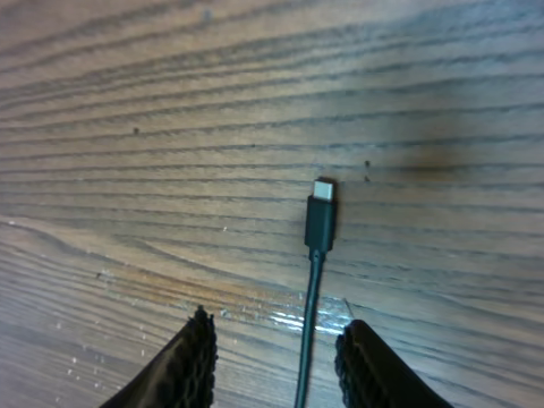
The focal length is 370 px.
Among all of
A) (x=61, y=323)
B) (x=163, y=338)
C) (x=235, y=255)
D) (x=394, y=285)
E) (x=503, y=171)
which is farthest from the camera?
(x=61, y=323)

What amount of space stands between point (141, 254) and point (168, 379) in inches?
5.15

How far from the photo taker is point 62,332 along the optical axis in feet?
0.723

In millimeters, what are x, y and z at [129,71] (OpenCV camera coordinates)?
(-63, -58, 165)

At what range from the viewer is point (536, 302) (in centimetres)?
12.7

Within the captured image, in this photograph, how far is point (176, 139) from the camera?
0.164m

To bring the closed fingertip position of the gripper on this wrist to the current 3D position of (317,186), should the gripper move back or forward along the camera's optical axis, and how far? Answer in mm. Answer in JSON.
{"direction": "forward", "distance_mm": 48}

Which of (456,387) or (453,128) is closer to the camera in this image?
(453,128)

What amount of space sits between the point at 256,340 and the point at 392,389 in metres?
0.121

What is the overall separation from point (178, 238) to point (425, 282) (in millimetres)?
110

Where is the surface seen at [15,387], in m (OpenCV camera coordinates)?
(-0.169, 0.121, 0.249)

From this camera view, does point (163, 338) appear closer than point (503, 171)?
No

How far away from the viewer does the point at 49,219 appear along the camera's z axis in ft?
0.665

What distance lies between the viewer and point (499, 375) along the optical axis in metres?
0.138

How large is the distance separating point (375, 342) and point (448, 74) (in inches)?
3.69

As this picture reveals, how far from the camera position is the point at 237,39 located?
5.67 inches

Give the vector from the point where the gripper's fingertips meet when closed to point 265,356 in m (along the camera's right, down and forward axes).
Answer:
(-0.007, 0.037, 0.079)

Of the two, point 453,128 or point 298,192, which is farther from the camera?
point 298,192

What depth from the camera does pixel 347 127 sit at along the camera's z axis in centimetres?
13.7

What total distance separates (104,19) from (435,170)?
6.01 inches

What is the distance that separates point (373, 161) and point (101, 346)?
18.1cm

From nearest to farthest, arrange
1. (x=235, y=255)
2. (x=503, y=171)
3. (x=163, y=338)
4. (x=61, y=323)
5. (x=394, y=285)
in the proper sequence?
(x=503, y=171) → (x=394, y=285) → (x=235, y=255) → (x=163, y=338) → (x=61, y=323)

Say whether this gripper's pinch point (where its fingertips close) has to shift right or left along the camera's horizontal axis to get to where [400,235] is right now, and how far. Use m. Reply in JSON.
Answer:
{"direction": "right", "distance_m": 0.045}

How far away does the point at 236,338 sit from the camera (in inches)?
6.98

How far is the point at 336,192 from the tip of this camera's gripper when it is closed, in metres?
0.066

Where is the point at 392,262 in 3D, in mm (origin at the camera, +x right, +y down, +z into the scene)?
(48, 23, 142)

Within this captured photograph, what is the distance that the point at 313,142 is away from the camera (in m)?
0.143
